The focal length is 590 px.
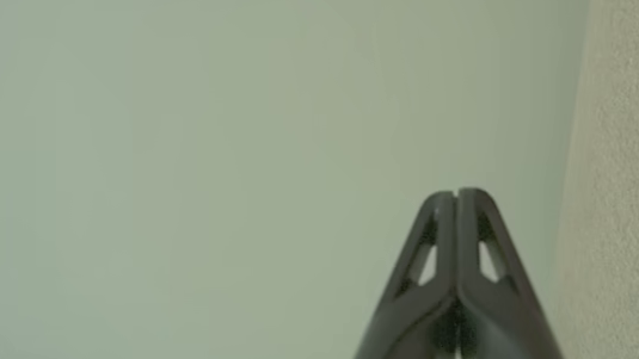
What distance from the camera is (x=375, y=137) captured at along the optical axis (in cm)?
81.8

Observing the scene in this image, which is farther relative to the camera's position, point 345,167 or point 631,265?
point 345,167

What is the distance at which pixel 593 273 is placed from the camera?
15.16 inches

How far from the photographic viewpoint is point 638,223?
11.55 inches

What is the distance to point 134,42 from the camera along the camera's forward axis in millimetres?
783

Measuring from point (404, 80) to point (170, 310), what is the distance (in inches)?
22.42

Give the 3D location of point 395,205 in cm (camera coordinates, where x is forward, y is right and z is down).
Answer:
(87.8, 11.5, 4.0)

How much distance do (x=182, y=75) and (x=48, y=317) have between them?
1.773 ft

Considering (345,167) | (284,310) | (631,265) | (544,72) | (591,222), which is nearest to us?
(631,265)

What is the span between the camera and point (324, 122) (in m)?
0.814

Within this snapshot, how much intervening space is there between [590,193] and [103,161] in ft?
2.298

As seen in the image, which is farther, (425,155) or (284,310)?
(284,310)

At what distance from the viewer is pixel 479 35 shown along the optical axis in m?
0.718

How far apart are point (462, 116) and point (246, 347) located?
578mm

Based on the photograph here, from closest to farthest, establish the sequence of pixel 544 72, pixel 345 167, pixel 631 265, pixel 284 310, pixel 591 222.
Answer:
pixel 631 265, pixel 591 222, pixel 544 72, pixel 345 167, pixel 284 310

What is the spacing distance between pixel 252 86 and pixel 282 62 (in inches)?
2.13

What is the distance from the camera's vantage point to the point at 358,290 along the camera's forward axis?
0.980 m

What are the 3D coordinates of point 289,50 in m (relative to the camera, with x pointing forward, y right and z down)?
(0.765, -0.036, -0.164)

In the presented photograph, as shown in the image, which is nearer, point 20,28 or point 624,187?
point 624,187

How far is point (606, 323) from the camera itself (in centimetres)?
36.0

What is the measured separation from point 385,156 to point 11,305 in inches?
27.04

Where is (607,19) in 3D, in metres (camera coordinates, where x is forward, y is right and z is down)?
(0.336, 0.177, -0.100)

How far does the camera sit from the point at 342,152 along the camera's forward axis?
2.744ft
